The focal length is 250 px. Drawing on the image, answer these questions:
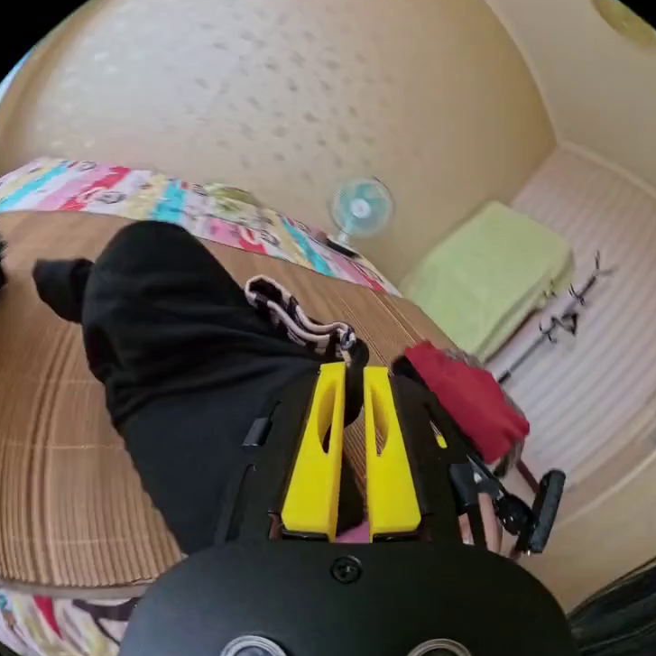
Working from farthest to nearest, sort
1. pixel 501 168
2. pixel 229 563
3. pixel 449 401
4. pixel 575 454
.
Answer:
pixel 501 168, pixel 575 454, pixel 449 401, pixel 229 563

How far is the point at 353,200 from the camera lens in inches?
69.50

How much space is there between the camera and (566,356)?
202.5 cm

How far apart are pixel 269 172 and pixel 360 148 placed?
0.752 metres

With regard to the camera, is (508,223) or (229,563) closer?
(229,563)

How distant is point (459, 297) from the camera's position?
2.481 metres

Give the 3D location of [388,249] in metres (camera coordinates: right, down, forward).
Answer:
(0.610, -0.833, 2.557)

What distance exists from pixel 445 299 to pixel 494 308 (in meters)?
0.555

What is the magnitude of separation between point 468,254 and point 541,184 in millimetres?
1748

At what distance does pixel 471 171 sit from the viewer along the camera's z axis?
2253 mm

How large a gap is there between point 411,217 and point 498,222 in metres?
1.101

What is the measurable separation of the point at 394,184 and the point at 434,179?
0.482 metres

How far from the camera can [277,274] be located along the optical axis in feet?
3.269

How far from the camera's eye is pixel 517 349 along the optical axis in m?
2.413

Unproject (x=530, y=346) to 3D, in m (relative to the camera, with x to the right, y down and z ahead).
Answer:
(2.296, 0.133, 2.307)

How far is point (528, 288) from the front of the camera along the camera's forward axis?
2.030 metres

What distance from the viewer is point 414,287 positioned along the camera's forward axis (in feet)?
9.450

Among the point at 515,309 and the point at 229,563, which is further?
the point at 515,309

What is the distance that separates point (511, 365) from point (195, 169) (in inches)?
139.02

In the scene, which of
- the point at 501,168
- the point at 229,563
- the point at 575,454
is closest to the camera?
the point at 229,563

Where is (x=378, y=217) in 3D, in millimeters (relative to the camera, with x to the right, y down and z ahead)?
(355, -831, 1797)

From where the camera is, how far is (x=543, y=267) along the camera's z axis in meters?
1.968

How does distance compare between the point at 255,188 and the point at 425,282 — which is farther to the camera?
the point at 425,282
